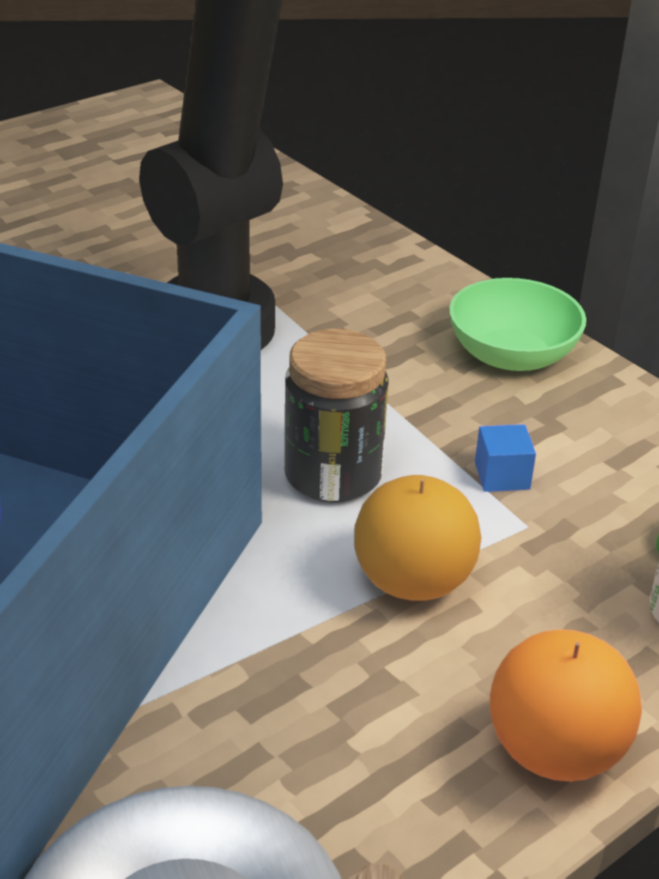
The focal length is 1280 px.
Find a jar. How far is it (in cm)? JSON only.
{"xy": [335, 415], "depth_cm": 81.7}
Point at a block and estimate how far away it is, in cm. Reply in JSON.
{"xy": [504, 457], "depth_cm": 86.5}
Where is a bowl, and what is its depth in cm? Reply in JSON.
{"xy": [516, 323], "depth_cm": 104.1}
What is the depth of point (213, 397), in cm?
71.3
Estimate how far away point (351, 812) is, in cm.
67.4
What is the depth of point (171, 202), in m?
0.927
